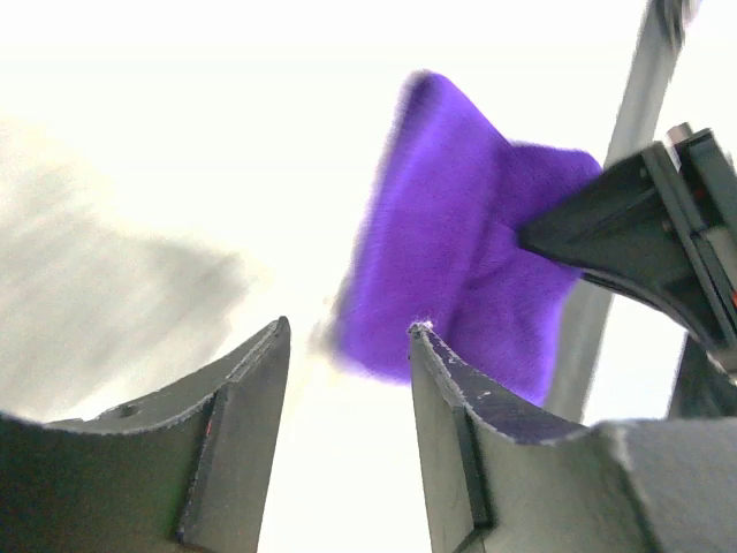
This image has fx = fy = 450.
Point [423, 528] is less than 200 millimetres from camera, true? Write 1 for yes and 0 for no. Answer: 0
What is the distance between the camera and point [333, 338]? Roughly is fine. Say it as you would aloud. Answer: Two hundred ten millimetres
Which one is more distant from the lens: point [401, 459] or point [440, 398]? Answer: Point [401, 459]
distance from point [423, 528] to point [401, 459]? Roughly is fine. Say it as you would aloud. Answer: Sixty-six millimetres
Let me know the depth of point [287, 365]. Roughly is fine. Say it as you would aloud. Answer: One hundred forty-seven millimetres
